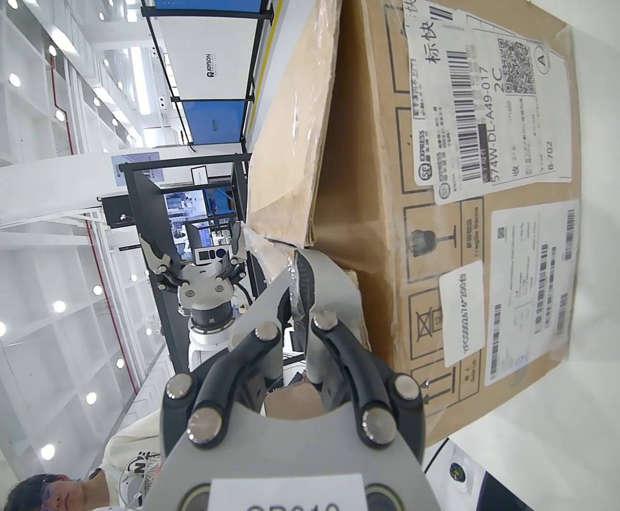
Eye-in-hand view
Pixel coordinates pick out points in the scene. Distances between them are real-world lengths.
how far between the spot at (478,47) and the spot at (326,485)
Just about 169 millimetres.
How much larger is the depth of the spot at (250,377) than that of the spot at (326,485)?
It's 27 millimetres farther away.
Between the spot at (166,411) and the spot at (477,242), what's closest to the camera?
the spot at (166,411)
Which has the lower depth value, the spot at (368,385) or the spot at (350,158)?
The nearer one is the spot at (368,385).
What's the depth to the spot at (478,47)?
About 94 millimetres.
